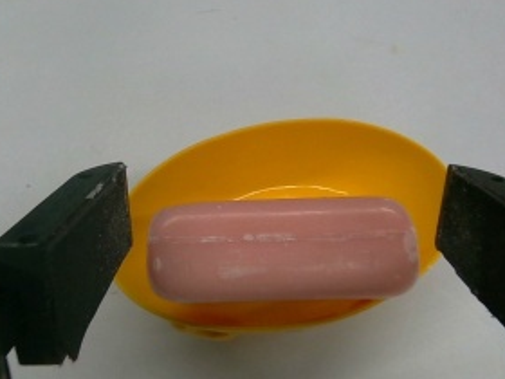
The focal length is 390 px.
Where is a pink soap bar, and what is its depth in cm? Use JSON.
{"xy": [293, 248], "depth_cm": 10.7}
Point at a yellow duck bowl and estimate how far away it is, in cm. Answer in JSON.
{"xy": [307, 157], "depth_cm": 16.7}
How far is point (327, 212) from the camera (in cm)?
11.2
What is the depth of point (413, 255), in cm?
10.1
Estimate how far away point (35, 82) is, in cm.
23.5
